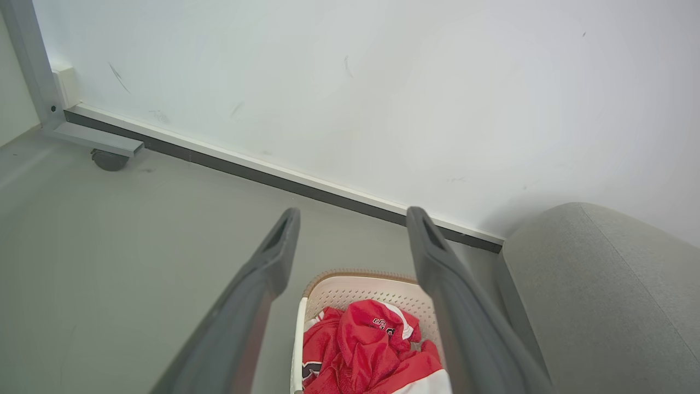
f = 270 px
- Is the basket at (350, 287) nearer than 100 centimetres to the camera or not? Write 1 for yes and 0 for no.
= 1
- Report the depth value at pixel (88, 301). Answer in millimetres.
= 405
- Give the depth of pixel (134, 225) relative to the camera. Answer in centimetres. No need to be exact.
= 51
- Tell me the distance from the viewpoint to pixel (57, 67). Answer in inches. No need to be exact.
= 20
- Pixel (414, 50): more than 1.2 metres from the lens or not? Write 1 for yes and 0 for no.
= 0
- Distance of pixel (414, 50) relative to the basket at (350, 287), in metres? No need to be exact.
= 0.47
